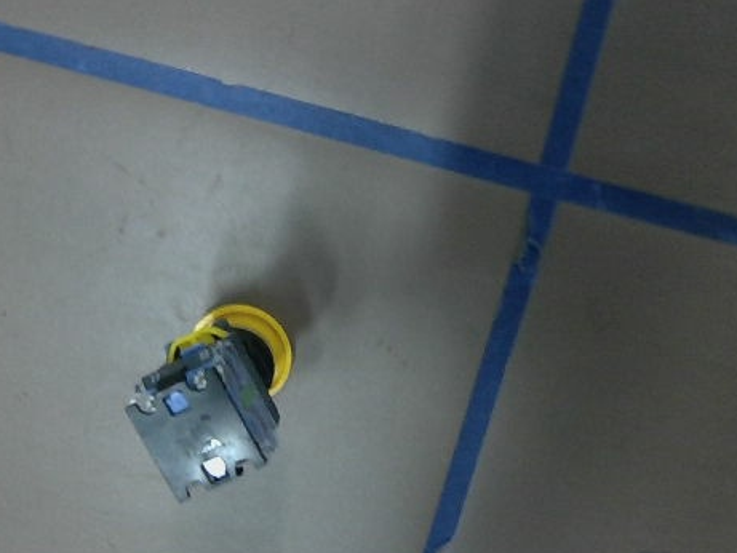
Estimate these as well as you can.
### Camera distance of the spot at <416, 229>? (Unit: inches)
10.7 in

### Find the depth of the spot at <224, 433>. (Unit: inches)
8.2 in

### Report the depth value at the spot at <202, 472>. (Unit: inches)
8.2 in

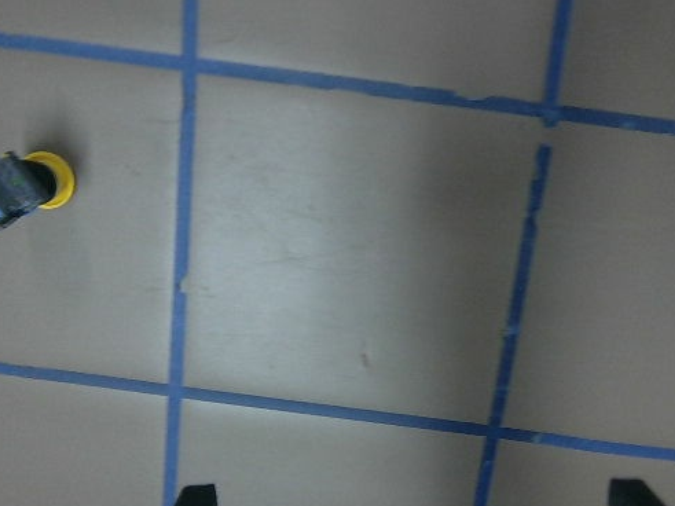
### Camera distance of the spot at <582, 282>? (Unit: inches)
17.8 in

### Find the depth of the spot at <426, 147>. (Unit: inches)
17.1 in

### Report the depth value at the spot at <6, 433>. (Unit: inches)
19.7 in

